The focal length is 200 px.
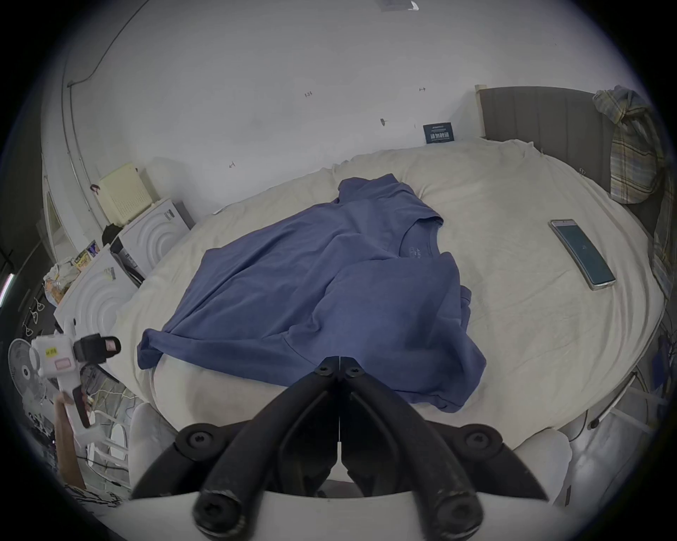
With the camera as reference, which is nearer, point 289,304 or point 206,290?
point 289,304

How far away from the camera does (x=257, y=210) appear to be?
0.765 metres

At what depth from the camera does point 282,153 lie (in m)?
1.049

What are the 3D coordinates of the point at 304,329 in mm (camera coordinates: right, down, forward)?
(-41, 73, 238)

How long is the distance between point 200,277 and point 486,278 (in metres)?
0.627

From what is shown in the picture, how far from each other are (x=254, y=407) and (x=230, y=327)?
14.2 cm

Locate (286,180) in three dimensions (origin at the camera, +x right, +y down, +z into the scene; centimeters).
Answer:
(-32.7, -57.1, 116.5)

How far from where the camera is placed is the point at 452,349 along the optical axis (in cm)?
14.5

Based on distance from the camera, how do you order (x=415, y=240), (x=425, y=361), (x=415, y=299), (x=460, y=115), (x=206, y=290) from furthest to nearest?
(x=460, y=115), (x=206, y=290), (x=415, y=240), (x=415, y=299), (x=425, y=361)

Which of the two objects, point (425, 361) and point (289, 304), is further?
point (289, 304)

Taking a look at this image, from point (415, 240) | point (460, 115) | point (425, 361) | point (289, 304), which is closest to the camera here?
point (425, 361)

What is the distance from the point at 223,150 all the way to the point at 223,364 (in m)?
1.364

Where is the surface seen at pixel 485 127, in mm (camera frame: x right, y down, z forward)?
(799, -783, 708)

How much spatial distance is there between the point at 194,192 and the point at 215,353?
1.559 m

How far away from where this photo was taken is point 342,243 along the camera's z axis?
12.86 inches

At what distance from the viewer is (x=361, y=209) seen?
41.9cm

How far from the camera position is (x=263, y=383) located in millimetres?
210

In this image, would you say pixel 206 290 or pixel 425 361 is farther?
pixel 206 290

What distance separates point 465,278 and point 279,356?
256 mm

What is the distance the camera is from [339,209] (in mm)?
460

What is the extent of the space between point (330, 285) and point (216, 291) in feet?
0.881

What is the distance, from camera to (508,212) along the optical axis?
0.923 feet

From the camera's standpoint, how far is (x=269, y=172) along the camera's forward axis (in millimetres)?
1135
